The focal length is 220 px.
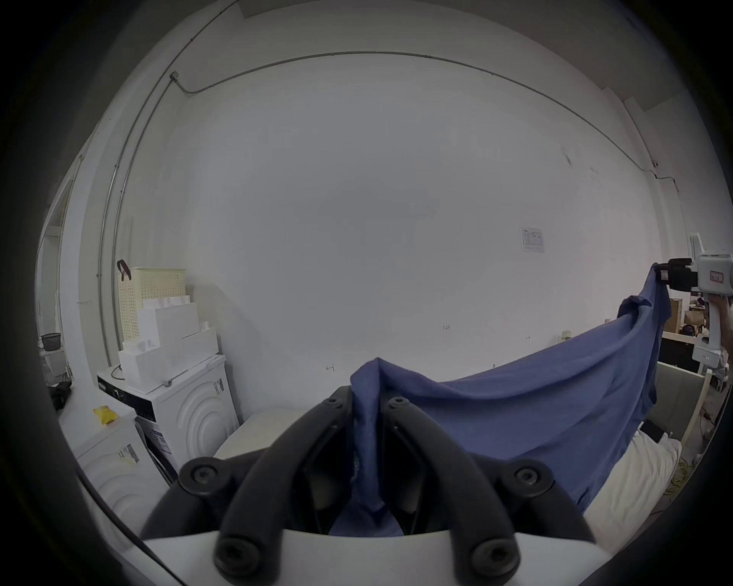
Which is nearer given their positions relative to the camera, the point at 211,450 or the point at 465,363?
the point at 211,450

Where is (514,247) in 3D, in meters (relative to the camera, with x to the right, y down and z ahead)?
(0.929, -0.294, 1.143)

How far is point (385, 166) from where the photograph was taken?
43.24 inches

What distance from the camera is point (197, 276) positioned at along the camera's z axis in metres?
1.103

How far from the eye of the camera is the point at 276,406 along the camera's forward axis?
113.6 centimetres

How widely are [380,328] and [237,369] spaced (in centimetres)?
91.1

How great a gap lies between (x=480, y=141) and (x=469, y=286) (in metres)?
1.025

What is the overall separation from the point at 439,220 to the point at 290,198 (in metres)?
0.842

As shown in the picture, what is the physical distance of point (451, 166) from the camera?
3.661 feet

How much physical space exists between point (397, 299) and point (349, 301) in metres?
0.255

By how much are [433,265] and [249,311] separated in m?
1.063

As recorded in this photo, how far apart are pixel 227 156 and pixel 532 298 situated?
222.1cm

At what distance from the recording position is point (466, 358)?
1.152 m

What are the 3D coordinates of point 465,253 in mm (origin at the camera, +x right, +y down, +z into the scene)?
(557, -228, 1137)

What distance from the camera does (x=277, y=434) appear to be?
841 millimetres

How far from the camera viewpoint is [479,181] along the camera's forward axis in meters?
1.125

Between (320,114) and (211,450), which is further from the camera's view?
(320,114)

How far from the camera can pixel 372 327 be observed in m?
1.133

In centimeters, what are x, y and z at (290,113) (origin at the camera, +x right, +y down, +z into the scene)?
(-50.3, -119.3, 104.3)

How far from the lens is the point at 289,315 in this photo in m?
1.123

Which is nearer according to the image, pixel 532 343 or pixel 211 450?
pixel 211 450
